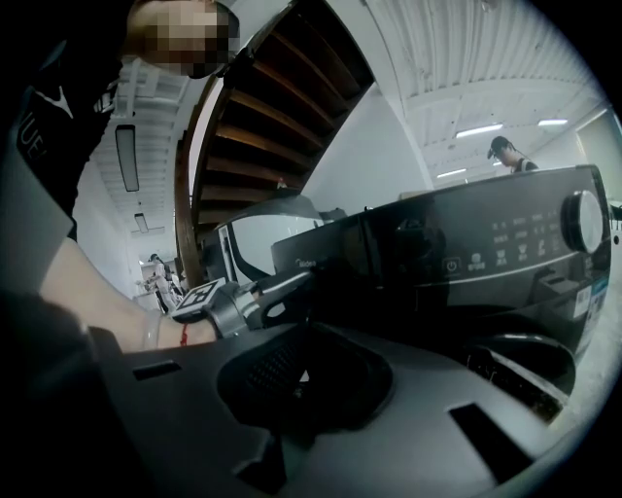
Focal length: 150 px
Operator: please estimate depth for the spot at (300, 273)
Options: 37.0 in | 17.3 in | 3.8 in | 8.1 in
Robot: 8.1 in
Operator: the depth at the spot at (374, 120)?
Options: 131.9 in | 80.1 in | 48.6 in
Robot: 48.6 in
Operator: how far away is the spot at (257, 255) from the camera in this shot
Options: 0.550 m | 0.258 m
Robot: 0.550 m
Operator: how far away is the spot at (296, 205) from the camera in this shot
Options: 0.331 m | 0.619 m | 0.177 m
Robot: 0.619 m
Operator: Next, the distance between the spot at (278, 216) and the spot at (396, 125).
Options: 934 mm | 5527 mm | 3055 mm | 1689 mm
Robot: 1689 mm
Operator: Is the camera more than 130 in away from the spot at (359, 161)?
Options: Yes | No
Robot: No
